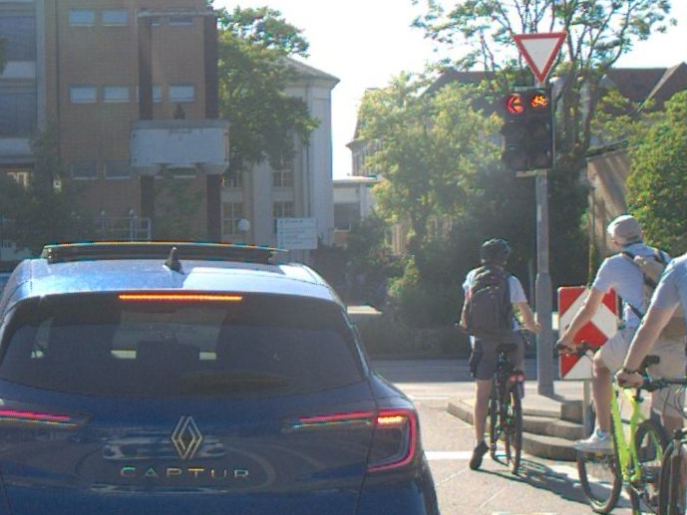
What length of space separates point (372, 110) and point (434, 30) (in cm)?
870

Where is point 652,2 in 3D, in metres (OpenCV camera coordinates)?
(13.48, -10.72, 72.90)

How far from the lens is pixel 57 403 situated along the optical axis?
4.86m

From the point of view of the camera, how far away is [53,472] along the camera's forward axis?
4811 mm

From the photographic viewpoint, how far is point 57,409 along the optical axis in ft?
15.9

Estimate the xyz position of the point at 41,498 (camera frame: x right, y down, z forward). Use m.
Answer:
(-0.91, 0.69, 4.78)

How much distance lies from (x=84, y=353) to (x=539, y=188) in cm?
3479

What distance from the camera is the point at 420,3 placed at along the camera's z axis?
70.6 meters

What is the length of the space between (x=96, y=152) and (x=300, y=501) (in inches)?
2951

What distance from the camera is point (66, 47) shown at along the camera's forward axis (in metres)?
78.5

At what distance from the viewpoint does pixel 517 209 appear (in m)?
39.8

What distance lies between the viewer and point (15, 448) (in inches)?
189

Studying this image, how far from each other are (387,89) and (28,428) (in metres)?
75.1

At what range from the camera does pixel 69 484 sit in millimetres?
4798

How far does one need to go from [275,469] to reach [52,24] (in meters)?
75.8

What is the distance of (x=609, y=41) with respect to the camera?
67998mm

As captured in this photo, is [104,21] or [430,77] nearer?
[430,77]

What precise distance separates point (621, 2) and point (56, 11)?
92.1 ft

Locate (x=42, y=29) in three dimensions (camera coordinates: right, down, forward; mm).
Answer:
(-14788, -10735, 78279)
